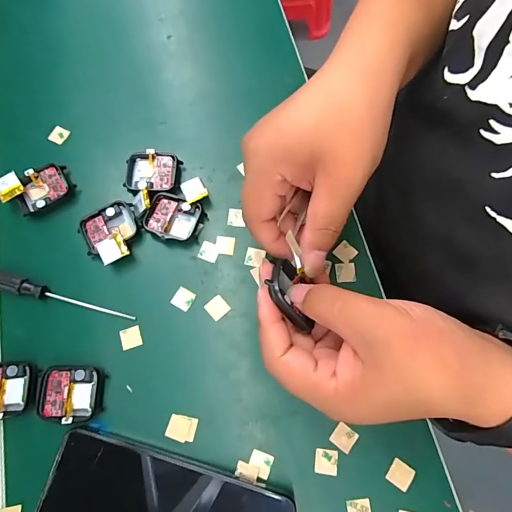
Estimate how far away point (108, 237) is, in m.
0.28
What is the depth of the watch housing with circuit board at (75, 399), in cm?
25.6
